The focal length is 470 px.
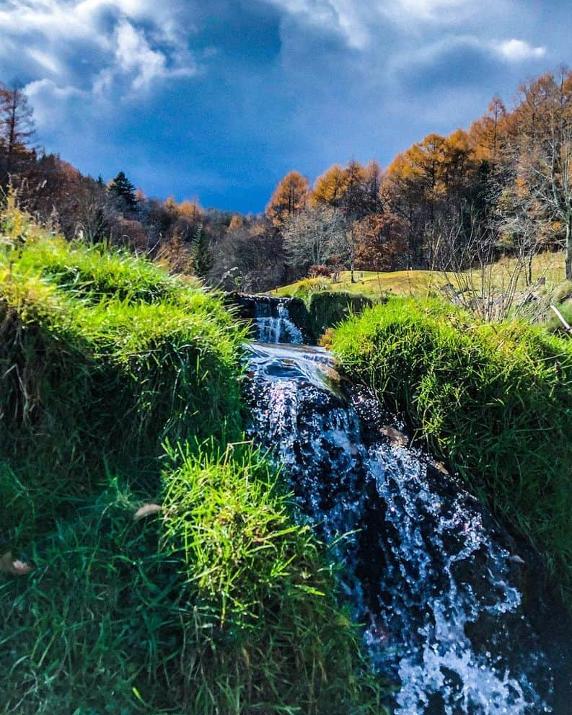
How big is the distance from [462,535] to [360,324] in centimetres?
209

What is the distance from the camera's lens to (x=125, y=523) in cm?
216

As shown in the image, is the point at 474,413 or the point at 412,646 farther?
the point at 474,413

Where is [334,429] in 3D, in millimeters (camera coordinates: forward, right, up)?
(3394, 359, -516)

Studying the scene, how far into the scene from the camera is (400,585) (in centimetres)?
262

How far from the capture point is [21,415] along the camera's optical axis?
2.45 meters

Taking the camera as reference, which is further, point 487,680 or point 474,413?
point 474,413

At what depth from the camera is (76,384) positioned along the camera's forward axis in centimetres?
260

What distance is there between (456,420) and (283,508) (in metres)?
1.71

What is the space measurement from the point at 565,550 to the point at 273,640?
2.23 metres

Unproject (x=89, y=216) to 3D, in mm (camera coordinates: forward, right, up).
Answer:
(4861, -1963, 1437)

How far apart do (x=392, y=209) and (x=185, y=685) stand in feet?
168

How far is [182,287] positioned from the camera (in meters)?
3.90

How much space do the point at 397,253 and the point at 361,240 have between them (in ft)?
11.0

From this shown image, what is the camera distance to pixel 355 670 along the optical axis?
2.15 m

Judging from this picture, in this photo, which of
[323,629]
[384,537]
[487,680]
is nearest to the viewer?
[323,629]

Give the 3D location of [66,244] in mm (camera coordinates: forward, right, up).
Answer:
(3587, -1608, 845)

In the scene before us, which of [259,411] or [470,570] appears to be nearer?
[470,570]

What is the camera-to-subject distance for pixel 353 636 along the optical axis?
213cm

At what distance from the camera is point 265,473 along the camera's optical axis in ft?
8.37

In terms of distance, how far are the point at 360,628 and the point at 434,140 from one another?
54.8 meters

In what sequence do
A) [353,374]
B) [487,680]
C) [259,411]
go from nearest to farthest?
[487,680]
[259,411]
[353,374]

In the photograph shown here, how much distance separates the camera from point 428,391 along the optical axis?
3575mm
